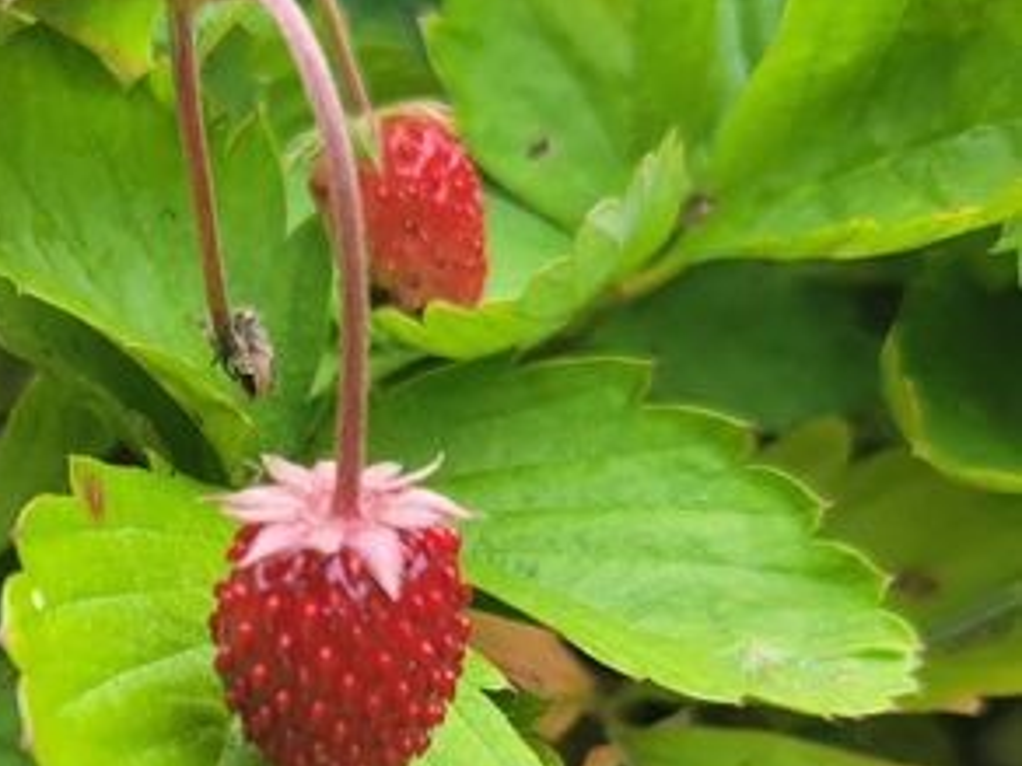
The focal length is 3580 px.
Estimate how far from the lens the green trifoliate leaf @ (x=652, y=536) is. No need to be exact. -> 20 centimetres
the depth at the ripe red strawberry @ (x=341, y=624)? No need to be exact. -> 18 centimetres
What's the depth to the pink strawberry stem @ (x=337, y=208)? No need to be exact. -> 18 centimetres
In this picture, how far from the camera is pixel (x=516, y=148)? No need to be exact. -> 23 centimetres
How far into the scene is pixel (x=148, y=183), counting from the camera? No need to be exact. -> 20 centimetres
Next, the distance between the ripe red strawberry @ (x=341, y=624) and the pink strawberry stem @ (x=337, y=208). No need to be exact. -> 2 centimetres
